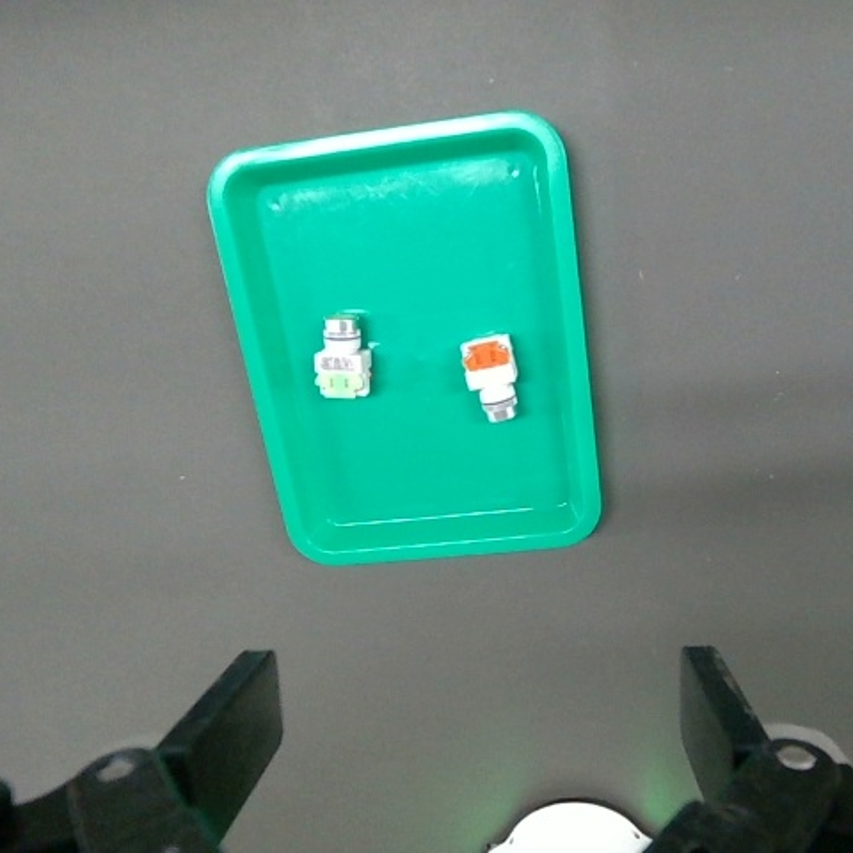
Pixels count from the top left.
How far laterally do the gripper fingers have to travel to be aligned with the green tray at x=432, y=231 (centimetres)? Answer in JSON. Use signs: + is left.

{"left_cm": 6.1}

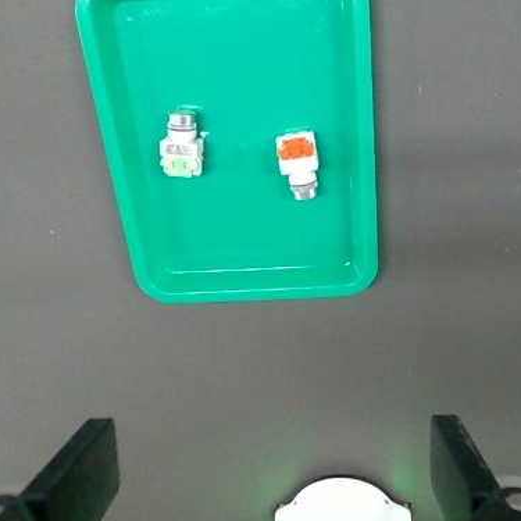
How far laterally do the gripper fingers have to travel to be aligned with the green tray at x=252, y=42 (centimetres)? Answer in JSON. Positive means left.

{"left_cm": 4.5}

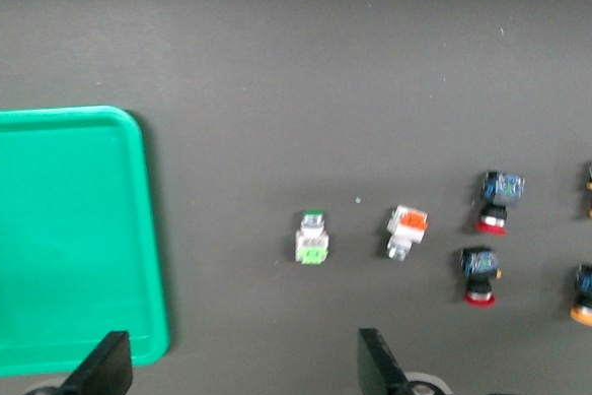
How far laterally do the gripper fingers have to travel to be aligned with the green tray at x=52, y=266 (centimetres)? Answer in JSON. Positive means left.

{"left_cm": 27.2}

